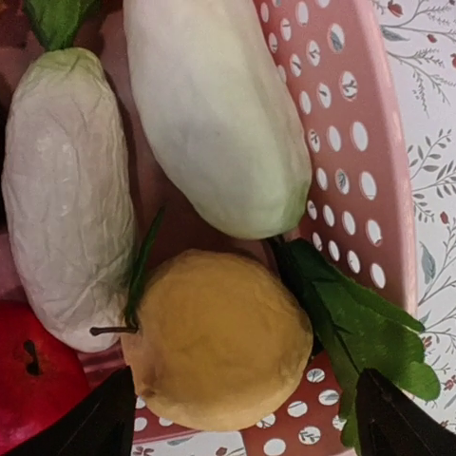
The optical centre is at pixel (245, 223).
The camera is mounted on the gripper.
Q: Give the coordinates of the red apple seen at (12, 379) relative to where the fingertips meet when the gripper is closed, in m, camera axes x right, y down, z forward.
A: -0.088, 0.007, -0.003
Q: Give the green leaf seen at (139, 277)'s coordinates in the camera frame, in m, with axes x right, y down, z forward.
A: -0.039, 0.020, 0.115
